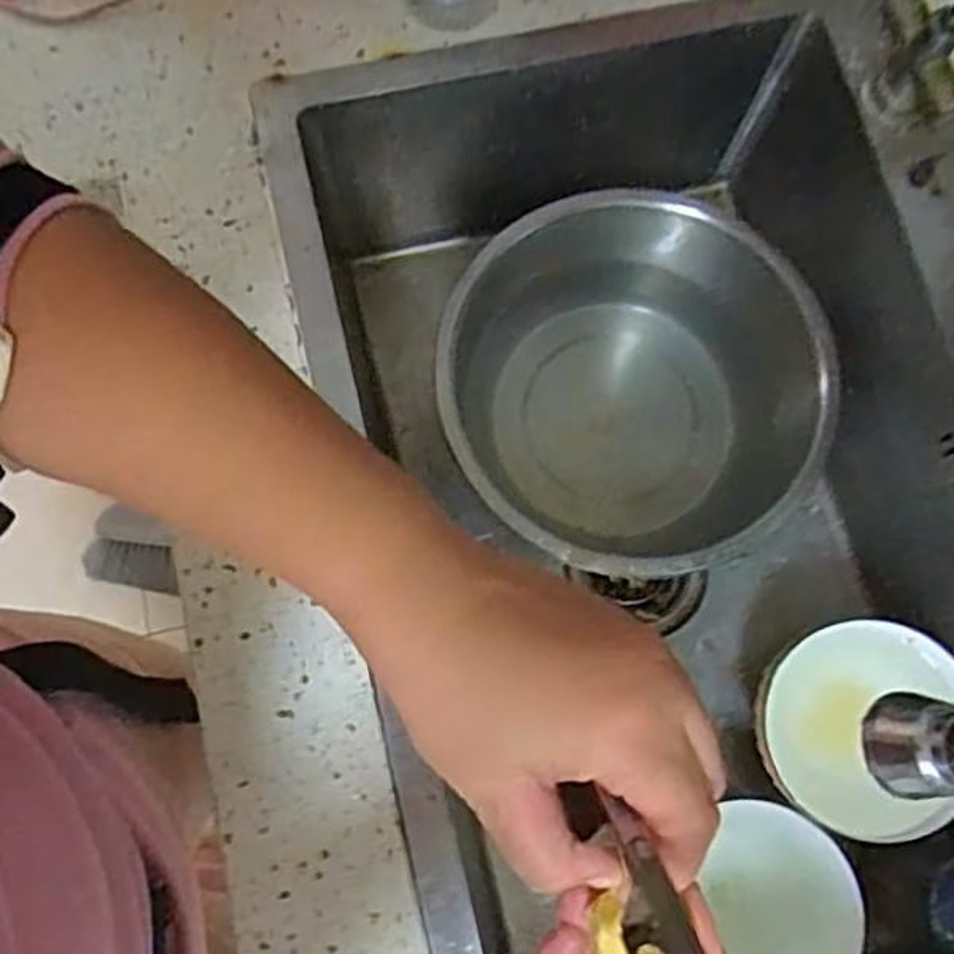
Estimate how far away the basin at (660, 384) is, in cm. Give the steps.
Opposite edges: (434, 384), (839, 384)
Actual span ≈ 30.1 cm
Span in the image = 839 − 434 = 405 px
Focal length ≈ 900 px
Distance = focal length × actual span / span in the image = 900 × 30.1 / 405 = 66.9 cm
